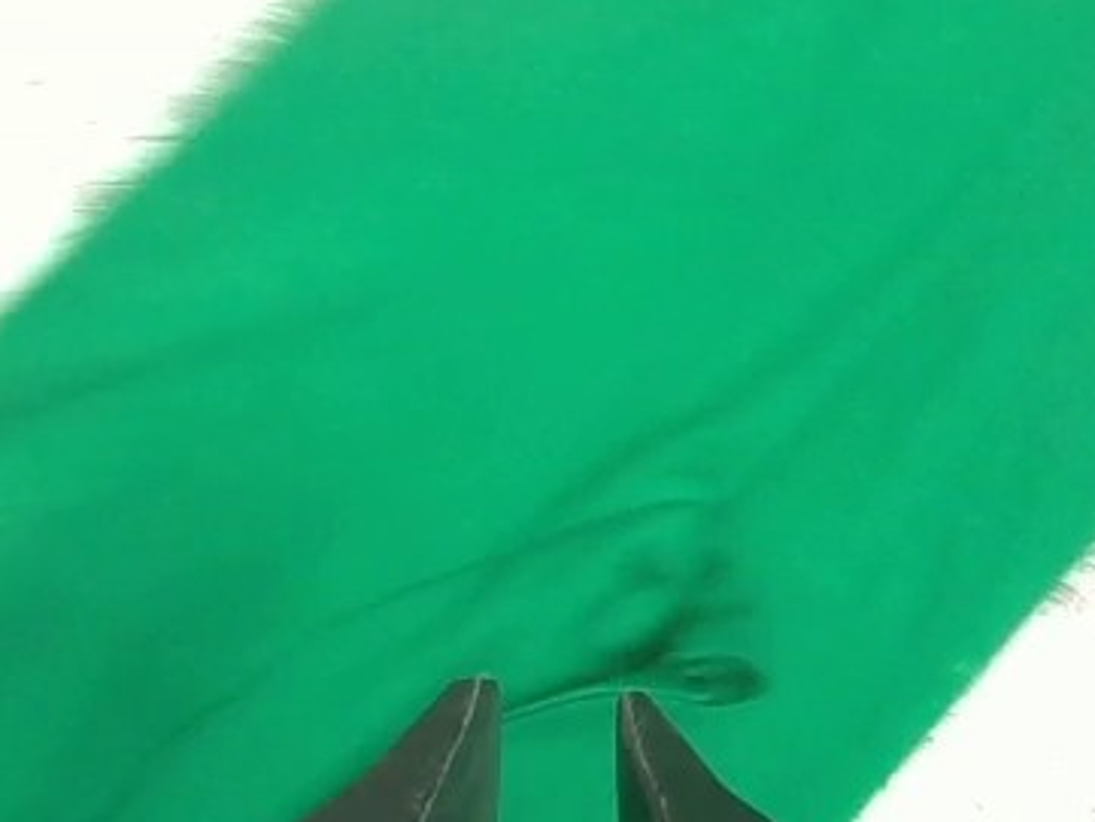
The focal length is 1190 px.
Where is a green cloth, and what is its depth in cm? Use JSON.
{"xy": [720, 259], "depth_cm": 25.3}
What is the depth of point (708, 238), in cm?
25.1
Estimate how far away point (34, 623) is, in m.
0.22
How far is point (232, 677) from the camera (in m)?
0.23
